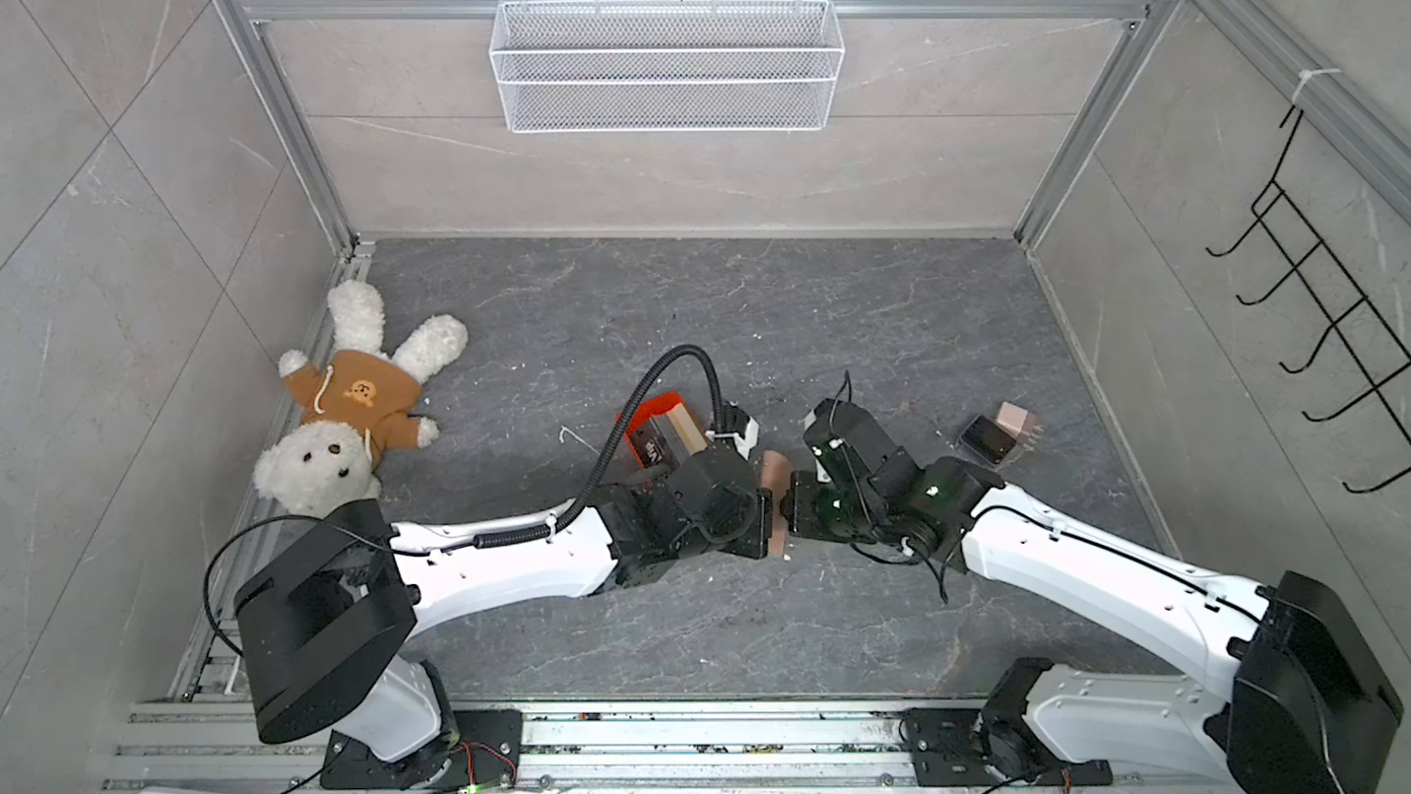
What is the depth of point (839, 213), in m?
1.234
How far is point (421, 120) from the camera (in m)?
1.084
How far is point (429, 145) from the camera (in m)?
1.118
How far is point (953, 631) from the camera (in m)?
0.832
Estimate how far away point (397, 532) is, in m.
0.473
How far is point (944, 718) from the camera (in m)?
0.764
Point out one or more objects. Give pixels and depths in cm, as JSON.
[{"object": "white wire mesh basket", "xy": [769, 88], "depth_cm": 100.5}, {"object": "small black pink box", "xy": [991, 439], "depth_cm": 96.0}]
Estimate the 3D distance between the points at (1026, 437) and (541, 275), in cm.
75.8
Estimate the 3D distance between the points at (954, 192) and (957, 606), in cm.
66.8
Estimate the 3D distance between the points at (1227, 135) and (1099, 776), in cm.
73.6
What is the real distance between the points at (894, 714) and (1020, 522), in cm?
37.5
